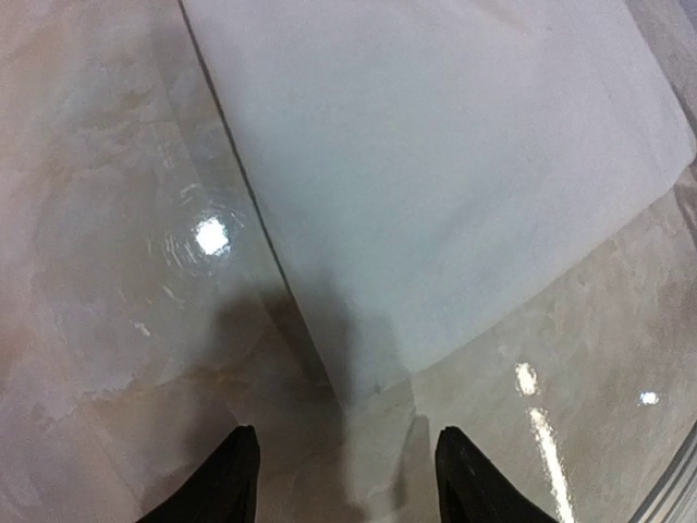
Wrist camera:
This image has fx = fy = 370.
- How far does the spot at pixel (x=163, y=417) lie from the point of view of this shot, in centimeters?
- Roughly 9.0 cm.
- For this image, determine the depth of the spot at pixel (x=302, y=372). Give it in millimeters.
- Roughly 102 mm.
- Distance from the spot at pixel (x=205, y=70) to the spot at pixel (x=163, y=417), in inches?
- Roughly 4.2 in.
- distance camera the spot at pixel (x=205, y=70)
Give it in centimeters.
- Roughly 10.3 cm.
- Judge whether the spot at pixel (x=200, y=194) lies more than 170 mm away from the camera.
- No.
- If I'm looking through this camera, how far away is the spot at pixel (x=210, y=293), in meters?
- Roughly 0.098 m.
